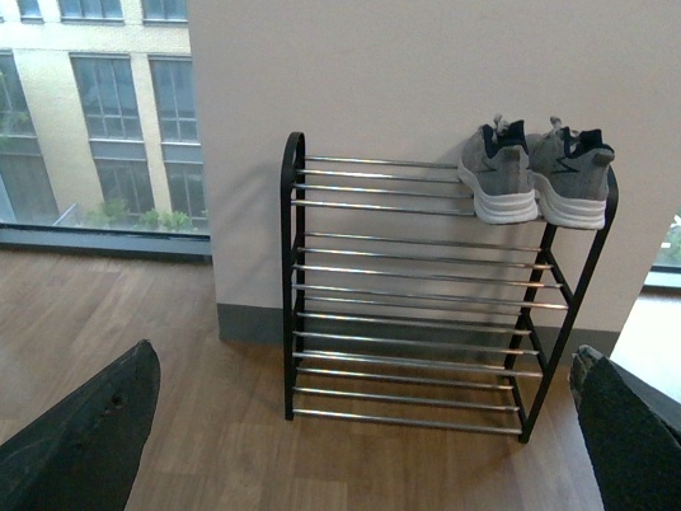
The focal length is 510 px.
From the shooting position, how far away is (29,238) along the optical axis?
1477 millimetres

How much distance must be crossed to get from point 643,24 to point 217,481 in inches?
37.84

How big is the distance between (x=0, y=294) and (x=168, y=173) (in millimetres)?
534

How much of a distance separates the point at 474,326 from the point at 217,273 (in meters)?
0.562

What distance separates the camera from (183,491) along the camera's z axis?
82.8 cm

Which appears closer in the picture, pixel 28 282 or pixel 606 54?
pixel 606 54

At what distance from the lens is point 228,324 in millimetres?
1141

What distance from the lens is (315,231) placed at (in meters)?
1.011

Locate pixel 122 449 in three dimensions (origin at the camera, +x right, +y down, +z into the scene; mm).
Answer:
(-36, 32, 83)

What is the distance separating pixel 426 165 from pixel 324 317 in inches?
15.55

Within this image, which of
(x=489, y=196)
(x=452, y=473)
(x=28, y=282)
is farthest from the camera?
(x=28, y=282)

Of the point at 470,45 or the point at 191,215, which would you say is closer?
the point at 470,45

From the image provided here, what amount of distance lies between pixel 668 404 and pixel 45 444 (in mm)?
96

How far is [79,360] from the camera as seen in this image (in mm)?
1079

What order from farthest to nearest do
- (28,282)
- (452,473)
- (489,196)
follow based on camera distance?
(28,282), (452,473), (489,196)

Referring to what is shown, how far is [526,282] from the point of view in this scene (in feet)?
3.278

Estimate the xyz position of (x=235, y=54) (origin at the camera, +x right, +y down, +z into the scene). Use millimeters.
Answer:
(-168, -323, 802)

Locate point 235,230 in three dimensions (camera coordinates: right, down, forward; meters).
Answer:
(-0.210, -0.050, 1.010)

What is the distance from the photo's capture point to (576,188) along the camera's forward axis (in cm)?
64.8

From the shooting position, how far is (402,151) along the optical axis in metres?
0.881

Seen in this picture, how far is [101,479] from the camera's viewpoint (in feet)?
0.252

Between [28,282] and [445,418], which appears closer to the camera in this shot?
[445,418]

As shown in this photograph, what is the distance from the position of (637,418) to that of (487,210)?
0.655 metres
